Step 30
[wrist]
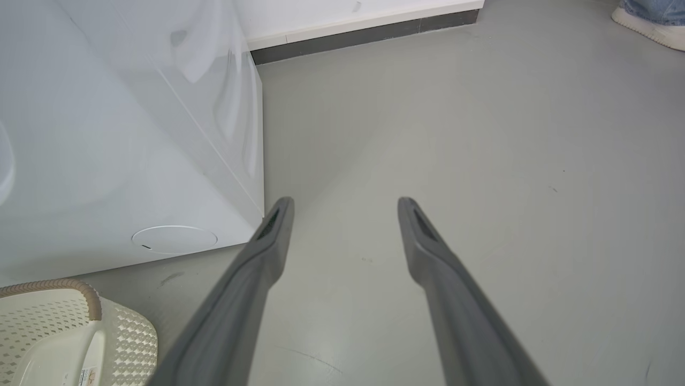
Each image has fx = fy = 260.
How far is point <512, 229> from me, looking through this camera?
About 45.3 cm.
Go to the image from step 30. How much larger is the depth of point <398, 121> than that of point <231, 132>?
About 20.5 cm.
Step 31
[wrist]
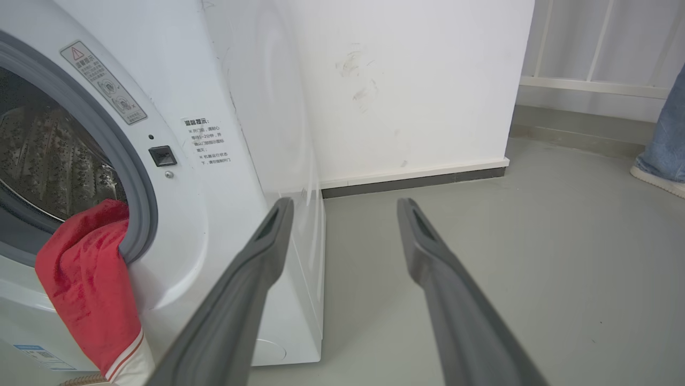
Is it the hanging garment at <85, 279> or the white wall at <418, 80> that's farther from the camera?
The white wall.
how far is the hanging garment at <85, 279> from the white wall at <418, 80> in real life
About 85.5 cm.
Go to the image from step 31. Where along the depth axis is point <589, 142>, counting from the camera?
About 105.6 cm.
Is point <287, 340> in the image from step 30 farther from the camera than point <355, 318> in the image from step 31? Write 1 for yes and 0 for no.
0
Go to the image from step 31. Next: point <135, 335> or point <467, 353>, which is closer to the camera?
Point <467, 353>.
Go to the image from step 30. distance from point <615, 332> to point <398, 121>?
About 51.8 cm.
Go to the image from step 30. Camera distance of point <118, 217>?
About 32.3 cm.
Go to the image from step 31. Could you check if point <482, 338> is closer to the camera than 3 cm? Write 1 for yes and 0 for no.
0
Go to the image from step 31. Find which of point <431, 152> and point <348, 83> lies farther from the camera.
Point <431, 152>.
